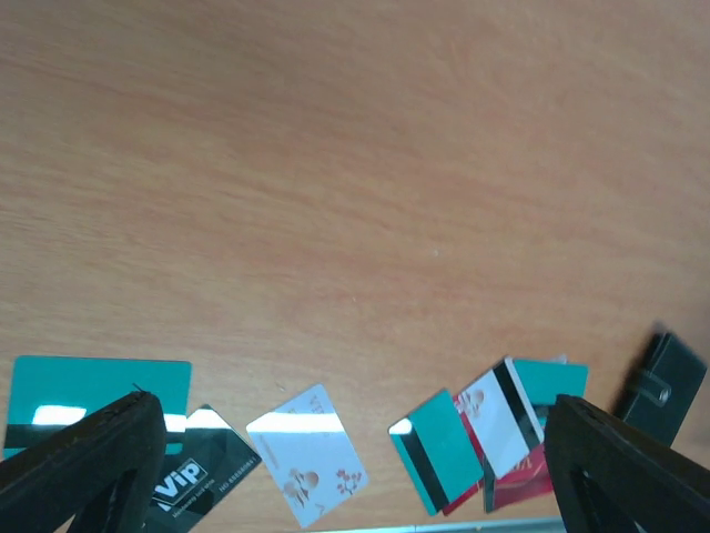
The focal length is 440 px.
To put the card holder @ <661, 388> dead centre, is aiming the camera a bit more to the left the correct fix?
no
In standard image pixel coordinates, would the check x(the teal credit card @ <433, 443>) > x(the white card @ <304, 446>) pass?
yes
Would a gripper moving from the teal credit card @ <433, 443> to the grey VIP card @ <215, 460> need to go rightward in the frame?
no
